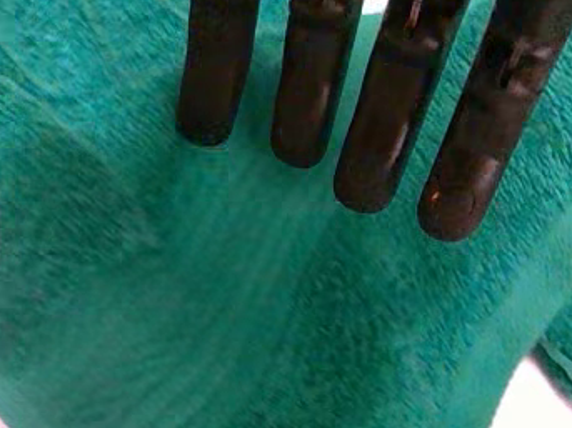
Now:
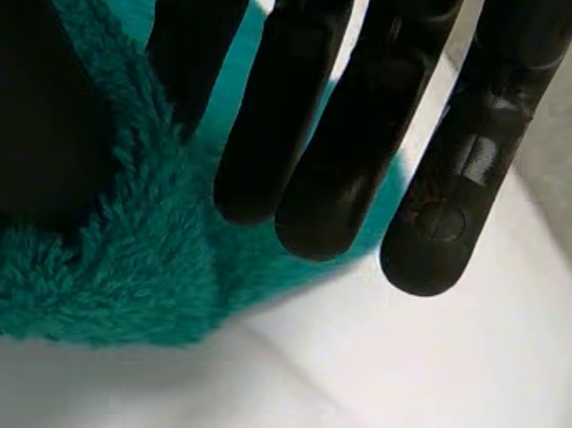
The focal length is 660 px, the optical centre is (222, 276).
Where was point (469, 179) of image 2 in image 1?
moved
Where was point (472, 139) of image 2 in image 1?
moved
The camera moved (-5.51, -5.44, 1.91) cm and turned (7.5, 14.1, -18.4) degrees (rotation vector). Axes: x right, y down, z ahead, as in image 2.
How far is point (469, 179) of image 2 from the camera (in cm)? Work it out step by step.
In image 1: it moved, so can't triangulate
Estimated depth ~ 11.3 cm
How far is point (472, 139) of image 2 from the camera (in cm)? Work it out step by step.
In image 1: it moved, so can't triangulate
Estimated depth ~ 11.4 cm
